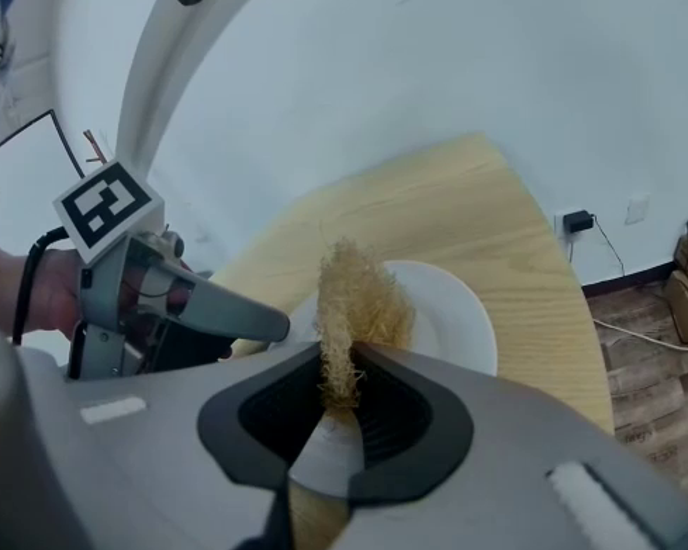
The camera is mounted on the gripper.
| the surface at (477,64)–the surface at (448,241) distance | 17 inches. |
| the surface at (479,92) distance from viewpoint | 12 inches. |
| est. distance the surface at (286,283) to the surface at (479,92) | 20 inches. |
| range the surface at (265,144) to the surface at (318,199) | 11 inches. |
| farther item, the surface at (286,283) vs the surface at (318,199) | The surface at (318,199). |
